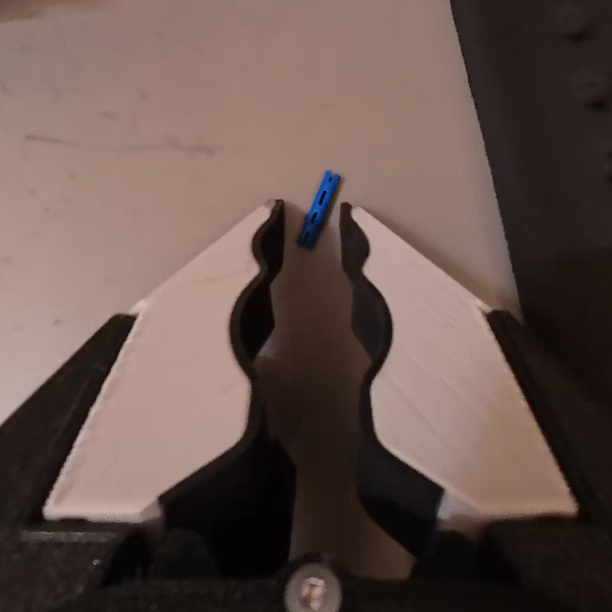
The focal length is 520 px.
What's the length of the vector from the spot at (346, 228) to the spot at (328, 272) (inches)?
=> 0.8 in
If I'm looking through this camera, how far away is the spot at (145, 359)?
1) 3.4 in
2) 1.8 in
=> 1
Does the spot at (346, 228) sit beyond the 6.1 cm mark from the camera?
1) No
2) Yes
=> 2
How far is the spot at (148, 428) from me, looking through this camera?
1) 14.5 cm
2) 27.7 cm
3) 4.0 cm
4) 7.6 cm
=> 4
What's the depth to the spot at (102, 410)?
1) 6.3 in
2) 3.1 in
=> 2
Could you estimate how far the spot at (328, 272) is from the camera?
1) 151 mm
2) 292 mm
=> 1
